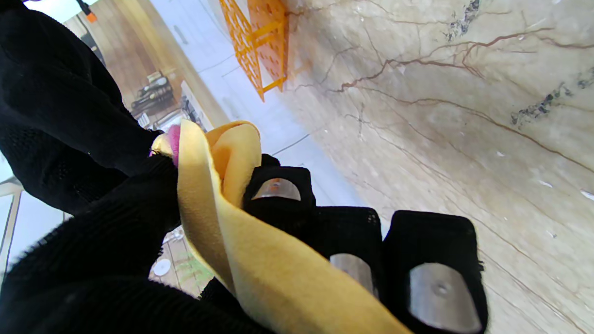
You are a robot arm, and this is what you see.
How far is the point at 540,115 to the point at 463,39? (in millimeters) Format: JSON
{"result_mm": 53}
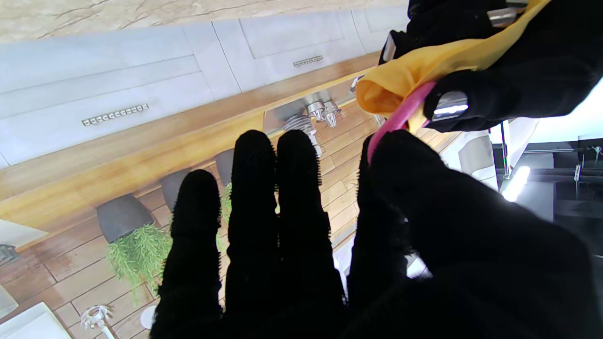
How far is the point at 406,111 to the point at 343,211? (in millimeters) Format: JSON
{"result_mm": 426}
